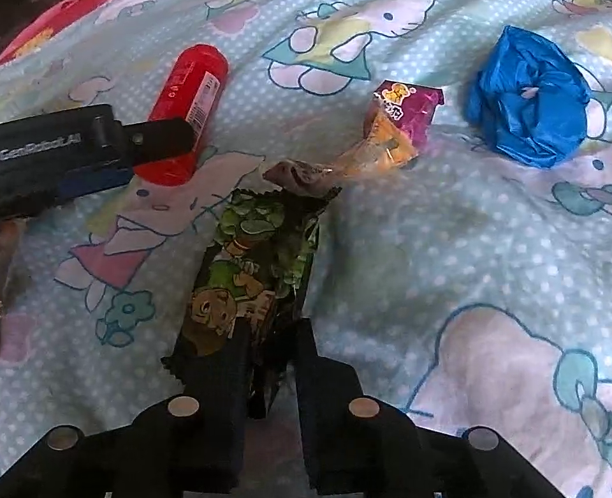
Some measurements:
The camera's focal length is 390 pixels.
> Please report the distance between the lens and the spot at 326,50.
214 millimeters, roughly.
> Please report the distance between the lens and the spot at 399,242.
123 millimeters, roughly.
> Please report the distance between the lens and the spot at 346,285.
124 millimeters, roughly.
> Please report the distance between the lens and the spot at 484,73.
169 millimeters, roughly.
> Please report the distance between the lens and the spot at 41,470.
49 millimeters, roughly.
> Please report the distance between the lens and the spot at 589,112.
158 millimeters, roughly.
